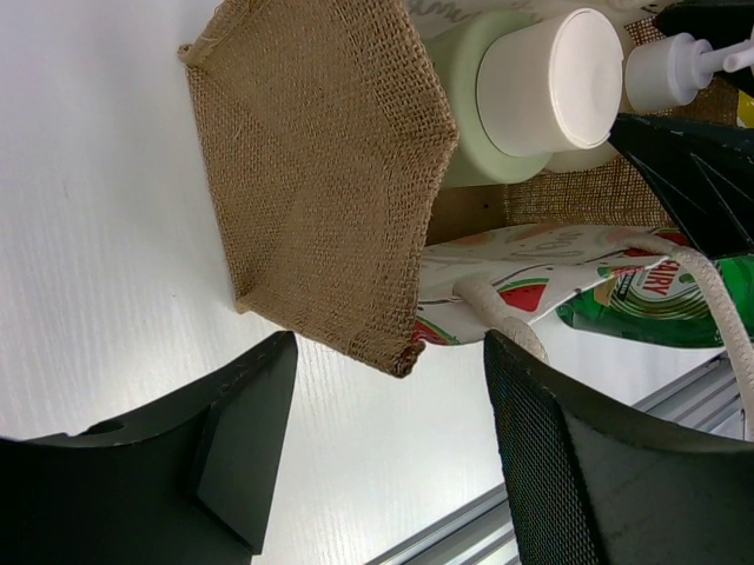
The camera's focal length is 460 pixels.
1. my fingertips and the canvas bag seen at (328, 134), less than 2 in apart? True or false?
False.
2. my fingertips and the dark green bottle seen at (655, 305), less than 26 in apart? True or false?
True.
